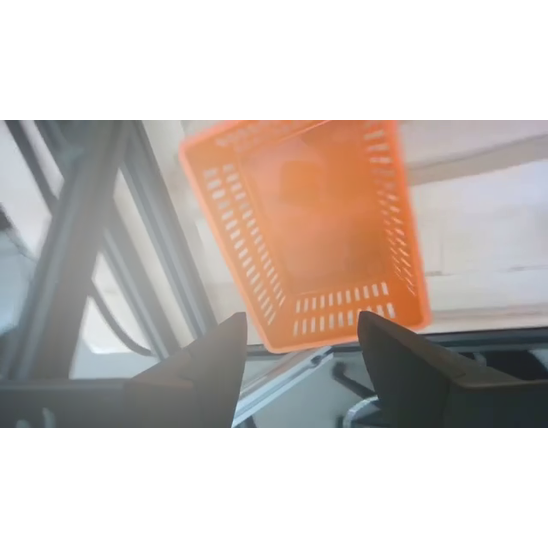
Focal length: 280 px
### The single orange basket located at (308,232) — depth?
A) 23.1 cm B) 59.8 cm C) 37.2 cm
A)

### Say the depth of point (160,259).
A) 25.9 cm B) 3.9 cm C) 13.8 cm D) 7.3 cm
A)

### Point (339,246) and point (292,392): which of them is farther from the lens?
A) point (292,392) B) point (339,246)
A)

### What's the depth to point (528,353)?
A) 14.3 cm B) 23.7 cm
B)

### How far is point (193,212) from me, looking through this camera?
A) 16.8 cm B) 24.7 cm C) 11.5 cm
B)

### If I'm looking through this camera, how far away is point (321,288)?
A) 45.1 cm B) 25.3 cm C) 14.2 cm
B)

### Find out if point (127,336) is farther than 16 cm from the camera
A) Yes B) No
A)

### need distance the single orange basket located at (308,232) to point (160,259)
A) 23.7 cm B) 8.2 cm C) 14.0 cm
C)

